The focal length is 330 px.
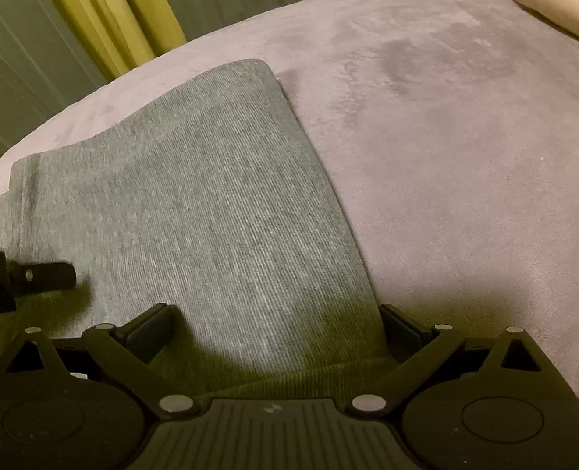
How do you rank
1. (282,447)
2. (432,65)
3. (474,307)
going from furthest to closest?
(432,65), (474,307), (282,447)

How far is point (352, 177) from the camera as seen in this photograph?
0.632 feet

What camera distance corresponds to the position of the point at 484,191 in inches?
6.52

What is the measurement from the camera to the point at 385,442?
4.4 centimetres

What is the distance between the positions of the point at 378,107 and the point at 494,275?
0.140m

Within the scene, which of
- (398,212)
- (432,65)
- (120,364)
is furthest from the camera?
(432,65)

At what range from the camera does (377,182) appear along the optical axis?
0.614 feet

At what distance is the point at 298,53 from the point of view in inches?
10.79

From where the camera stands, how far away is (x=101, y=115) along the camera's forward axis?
300mm

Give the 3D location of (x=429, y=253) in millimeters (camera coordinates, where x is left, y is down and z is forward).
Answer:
(-75, 10, 160)

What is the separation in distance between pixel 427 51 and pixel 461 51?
33 mm

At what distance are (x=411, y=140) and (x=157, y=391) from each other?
19.8 centimetres

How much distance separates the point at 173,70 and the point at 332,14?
0.646 ft

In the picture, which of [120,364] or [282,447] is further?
[120,364]

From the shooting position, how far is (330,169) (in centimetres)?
19.9

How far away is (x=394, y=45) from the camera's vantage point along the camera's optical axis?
0.815ft

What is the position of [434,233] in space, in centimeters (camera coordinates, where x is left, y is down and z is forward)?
(-8.0, -0.1, 16.5)

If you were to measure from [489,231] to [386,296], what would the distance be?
0.073m

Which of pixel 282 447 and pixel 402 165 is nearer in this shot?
pixel 282 447

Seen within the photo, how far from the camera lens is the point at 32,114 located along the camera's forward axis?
894 mm

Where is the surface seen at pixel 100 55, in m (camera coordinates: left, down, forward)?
(0.649, -0.627, 0.847)

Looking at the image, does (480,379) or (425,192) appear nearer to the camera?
(480,379)

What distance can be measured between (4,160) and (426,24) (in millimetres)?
559
